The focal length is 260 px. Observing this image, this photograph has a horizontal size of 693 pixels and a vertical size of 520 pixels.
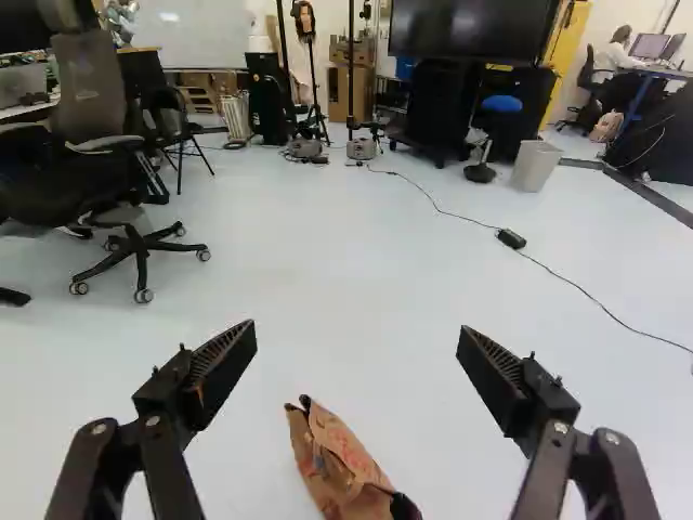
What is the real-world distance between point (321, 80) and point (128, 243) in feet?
13.192

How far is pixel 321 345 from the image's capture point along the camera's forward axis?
1.146m

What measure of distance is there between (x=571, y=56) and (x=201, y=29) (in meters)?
5.241

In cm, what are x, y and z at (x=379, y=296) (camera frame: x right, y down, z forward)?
(12.5, 13.5, 138.4)

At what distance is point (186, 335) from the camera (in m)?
1.164

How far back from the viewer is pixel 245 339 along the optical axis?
0.162 meters

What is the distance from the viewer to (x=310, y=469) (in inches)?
28.10

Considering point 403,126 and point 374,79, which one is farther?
point 374,79

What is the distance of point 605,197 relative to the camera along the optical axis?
2450mm

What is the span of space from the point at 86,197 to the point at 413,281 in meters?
1.526

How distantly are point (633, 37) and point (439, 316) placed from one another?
565.4 centimetres

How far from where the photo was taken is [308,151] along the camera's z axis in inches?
117.58

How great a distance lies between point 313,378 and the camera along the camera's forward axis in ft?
3.381

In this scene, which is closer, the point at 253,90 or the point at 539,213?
the point at 539,213

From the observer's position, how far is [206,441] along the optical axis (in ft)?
2.802

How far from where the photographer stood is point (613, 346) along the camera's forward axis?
3.832 feet

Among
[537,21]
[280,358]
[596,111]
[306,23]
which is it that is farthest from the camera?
[596,111]

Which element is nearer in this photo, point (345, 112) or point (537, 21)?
point (537, 21)

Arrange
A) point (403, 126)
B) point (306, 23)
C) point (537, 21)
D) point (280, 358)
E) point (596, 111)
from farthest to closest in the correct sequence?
point (596, 111) > point (403, 126) > point (306, 23) > point (537, 21) > point (280, 358)

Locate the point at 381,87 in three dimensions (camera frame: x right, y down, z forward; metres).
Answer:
(0.434, -3.095, 4.333)

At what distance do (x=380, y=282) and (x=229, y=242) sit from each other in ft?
3.455

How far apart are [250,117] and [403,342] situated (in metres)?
3.623

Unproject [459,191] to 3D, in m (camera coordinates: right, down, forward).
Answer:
(0.979, -0.754, 2.441)
